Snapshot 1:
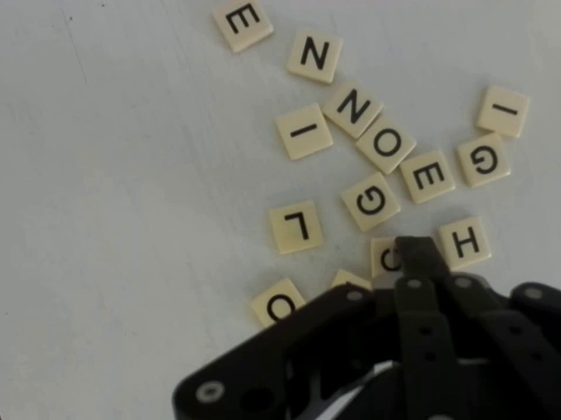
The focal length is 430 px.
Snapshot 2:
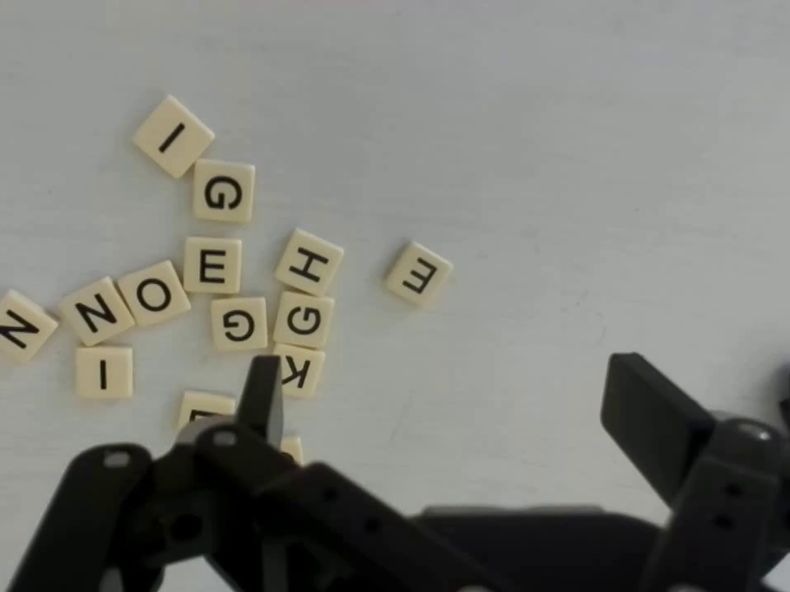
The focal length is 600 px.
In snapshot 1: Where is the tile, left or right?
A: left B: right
B: right
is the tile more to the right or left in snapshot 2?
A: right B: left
B: left
